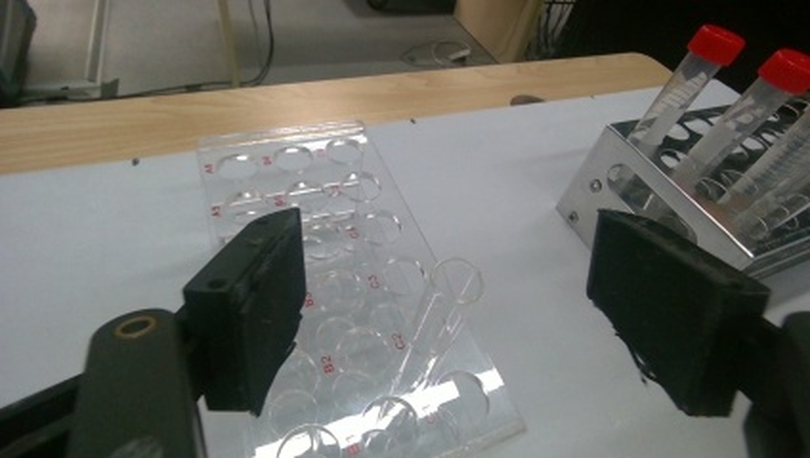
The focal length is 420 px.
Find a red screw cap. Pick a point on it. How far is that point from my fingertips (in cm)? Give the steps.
Where the fingertips would meet: at (442, 252), depth: about 11.2 cm
Red screw cap: at (715, 42), depth: about 19.4 cm
Forward = object depth - fingertip depth = 19.4 - 11.2 = 8.2 cm
Right of the fingertips: about 13.7 cm
Down from the fingertips: about -9.4 cm
Distance = sqrt(forward^2 + right^2 + down^2) = sqrt(8.2^2 + 13.7^2 + (-9.4)^2) = 18.5 cm
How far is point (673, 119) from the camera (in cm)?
22.3
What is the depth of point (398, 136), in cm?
32.2
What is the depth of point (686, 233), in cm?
21.8
